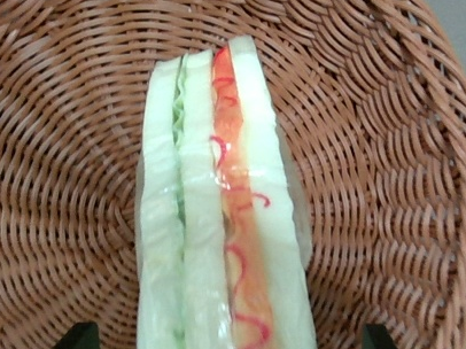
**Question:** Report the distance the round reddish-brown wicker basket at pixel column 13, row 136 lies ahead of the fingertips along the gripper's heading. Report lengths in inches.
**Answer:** 2.5

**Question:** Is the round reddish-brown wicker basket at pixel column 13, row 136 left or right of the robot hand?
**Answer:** left

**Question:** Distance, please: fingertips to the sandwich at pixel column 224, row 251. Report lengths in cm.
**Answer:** 4.8

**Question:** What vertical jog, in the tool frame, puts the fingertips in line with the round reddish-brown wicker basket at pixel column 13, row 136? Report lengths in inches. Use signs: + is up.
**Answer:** 2.7

